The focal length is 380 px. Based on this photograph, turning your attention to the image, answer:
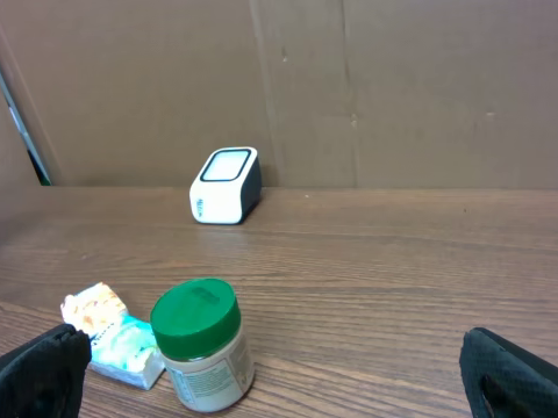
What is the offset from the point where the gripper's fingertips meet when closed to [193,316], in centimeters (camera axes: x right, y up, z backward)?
(-6.2, -4.3, -17.9)

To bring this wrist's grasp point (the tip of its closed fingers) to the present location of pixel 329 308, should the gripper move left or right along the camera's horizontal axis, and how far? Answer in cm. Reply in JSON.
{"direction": "right", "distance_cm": 5.1}

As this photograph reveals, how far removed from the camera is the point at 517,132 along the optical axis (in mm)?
515

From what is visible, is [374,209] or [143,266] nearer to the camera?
[143,266]

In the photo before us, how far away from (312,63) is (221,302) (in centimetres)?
43.4

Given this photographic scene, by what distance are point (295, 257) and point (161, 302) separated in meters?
0.217

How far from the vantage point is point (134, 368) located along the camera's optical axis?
0.315 metres

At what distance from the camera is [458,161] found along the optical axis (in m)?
0.563

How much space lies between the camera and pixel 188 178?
792mm

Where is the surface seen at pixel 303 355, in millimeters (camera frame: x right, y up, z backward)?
(22, -129, -332)

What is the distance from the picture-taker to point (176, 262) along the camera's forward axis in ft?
1.678

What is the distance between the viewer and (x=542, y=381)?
6.9 cm

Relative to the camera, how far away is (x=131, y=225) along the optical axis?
0.651 meters

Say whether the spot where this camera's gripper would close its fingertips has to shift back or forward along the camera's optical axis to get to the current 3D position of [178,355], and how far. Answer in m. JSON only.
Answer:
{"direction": "forward", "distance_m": 0.170}

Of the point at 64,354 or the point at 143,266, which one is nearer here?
the point at 64,354

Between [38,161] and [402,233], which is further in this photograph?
[38,161]

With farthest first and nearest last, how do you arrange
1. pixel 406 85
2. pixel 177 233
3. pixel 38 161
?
pixel 38 161 > pixel 177 233 > pixel 406 85

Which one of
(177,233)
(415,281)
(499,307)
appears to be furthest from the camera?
(177,233)

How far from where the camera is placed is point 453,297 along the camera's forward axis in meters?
0.366

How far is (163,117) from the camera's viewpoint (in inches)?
29.47

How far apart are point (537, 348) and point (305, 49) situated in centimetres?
48.5

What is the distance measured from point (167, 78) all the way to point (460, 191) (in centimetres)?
54.7

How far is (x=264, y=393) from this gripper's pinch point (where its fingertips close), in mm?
238

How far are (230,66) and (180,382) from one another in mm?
519

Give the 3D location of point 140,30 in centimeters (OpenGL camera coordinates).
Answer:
(-25.3, 32.5, -68.2)

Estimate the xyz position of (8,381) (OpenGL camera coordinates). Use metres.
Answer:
(-0.048, -0.030, -0.066)

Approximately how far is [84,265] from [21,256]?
0.149m
